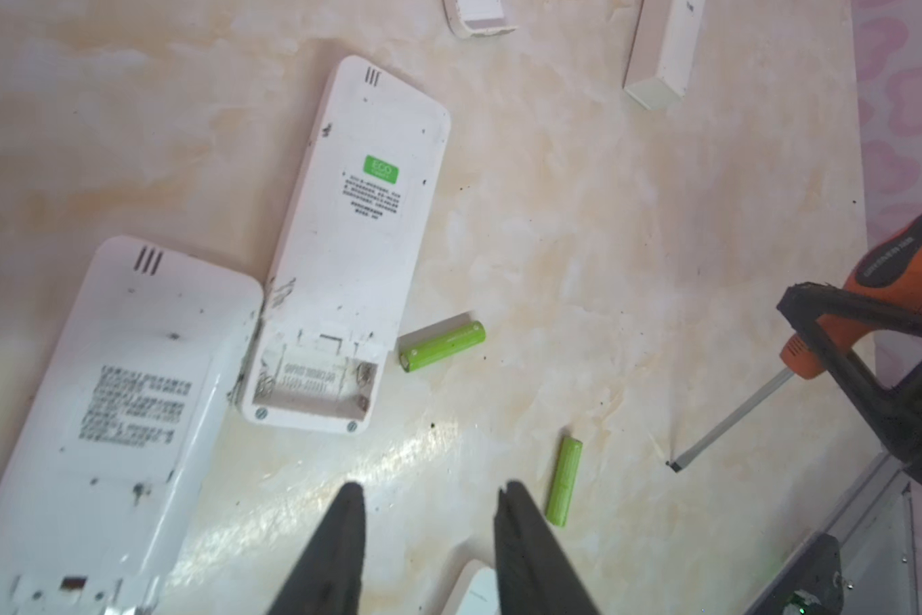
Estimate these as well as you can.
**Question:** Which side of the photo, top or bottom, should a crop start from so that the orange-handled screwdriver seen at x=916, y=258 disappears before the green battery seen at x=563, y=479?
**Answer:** Top.

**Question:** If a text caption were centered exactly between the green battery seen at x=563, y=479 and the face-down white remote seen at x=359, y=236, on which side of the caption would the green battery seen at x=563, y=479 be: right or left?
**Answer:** Right.

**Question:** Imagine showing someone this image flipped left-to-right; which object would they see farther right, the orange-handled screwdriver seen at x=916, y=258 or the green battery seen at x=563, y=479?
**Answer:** The green battery.

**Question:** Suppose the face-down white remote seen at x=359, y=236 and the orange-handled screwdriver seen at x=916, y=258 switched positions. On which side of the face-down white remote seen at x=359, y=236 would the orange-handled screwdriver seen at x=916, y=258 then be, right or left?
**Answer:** Left.

